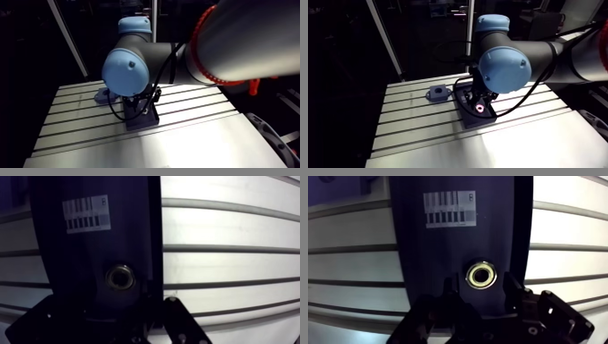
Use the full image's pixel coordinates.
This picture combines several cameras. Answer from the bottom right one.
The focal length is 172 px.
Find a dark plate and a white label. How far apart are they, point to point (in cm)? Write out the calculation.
Dark plate: at (429, 256), depth ≈ 18.3 cm
White label: at (450, 209), depth ≈ 16.2 cm
Offset across the image ≈ 5.1 cm
Depth offset = 18.3 - 16.2 = 2.1 cm
Straight-line distance = √(offset across the image² + depth offset²) = √(5.1² + 2.1²) = 5.5 cm
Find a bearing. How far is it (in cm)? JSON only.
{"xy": [481, 274], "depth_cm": 18.6}
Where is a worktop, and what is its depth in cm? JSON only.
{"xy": [352, 229], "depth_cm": 17.4}
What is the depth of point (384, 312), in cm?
22.9
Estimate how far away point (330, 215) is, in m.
0.166
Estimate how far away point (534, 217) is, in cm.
17.2
